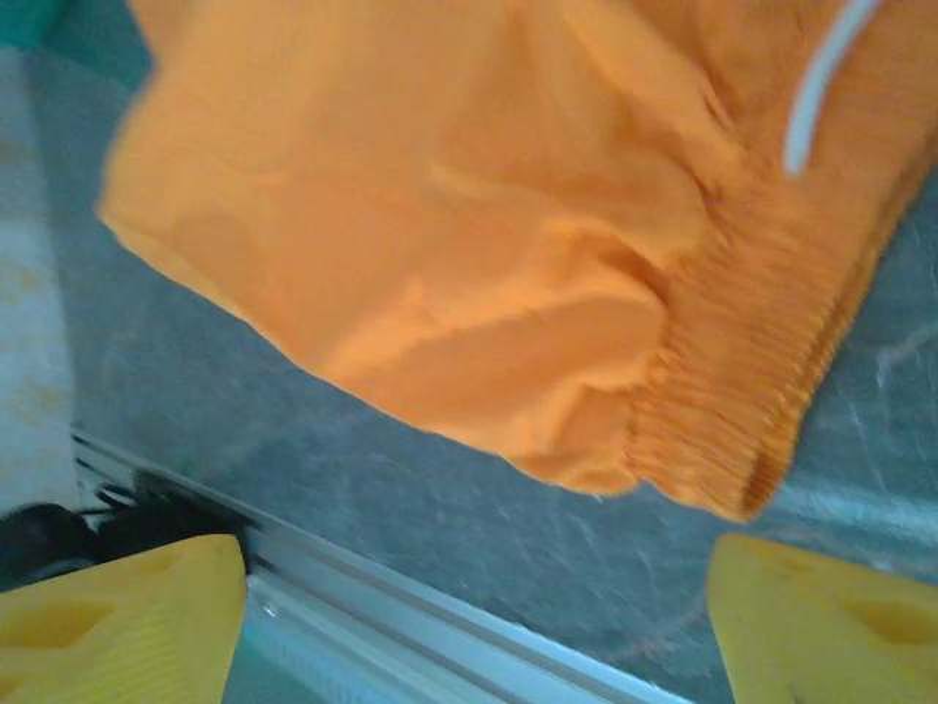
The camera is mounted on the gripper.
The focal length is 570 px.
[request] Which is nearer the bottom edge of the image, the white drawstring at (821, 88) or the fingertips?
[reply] the fingertips
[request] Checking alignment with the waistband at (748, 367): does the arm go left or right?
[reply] right
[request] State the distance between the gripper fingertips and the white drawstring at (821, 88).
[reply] about 0.144 m
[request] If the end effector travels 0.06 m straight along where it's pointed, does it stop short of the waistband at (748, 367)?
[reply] yes
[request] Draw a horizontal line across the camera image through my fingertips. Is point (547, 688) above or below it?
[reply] below
